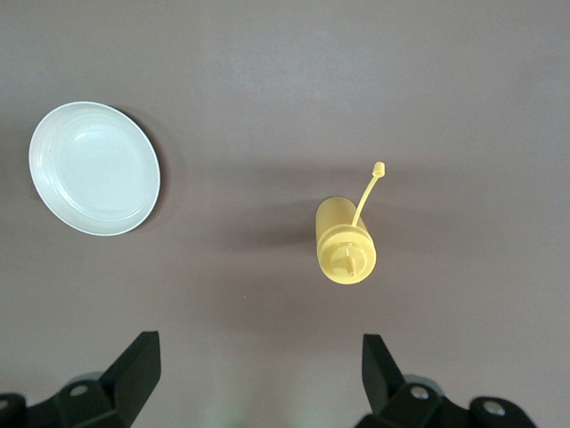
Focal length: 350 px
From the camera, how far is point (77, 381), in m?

Roughly 0.107 m

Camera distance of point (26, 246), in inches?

Roughly 22.6 in

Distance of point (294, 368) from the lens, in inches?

Roughly 24.0 in

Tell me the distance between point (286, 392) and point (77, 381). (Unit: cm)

Roughly 58.8 cm

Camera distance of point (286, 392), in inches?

Roughly 24.6 in

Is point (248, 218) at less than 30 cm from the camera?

No

